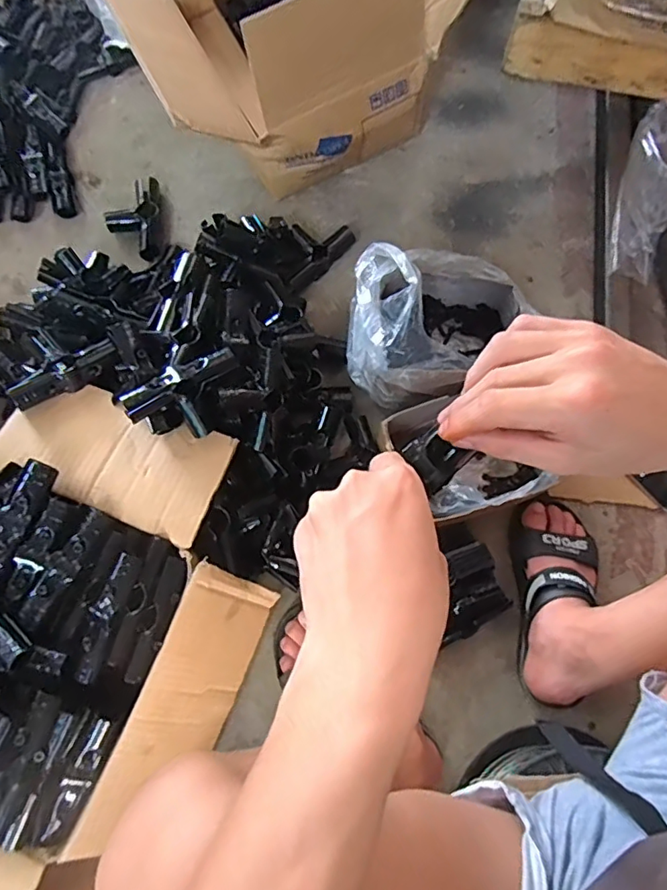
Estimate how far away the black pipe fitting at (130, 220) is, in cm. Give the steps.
Edges: (149, 177), (149, 262)
True size ~ 13.4 cm
Size in pixels = 262 - 177 = 85 px
Focal length ~ 530 px
Distance = focal length * true size / size in pixels = 530 * 13.4 / 85 = 83.6 cm
